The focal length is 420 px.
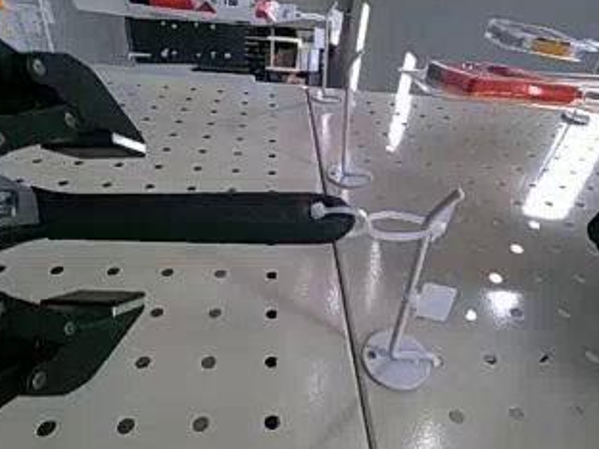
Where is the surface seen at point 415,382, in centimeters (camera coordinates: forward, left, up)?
(19.1, -5.4, -7.4)

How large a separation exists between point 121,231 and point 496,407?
6.89 inches

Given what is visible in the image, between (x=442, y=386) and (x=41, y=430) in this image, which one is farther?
(x=442, y=386)

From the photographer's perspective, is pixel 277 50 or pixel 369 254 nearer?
pixel 369 254

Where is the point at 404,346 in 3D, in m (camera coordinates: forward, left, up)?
(0.207, -0.053, -0.062)

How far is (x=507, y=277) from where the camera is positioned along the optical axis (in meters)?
0.257

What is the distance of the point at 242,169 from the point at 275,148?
48 millimetres

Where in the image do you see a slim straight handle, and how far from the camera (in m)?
(198, 217), 0.132 m

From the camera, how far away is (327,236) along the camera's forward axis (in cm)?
13.7

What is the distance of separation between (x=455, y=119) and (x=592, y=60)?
1646 millimetres

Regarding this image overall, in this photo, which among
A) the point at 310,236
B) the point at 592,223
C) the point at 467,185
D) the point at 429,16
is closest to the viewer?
the point at 310,236

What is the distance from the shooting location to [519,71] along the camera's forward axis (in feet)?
1.032

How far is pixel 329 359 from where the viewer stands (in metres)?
0.198

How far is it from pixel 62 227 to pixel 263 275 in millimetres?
124

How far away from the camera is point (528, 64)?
2.068 metres

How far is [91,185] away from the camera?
29.7 centimetres

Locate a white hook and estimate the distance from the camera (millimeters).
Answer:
(413, 300), 168 millimeters

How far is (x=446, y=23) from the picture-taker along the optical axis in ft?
9.312

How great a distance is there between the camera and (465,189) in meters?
0.339
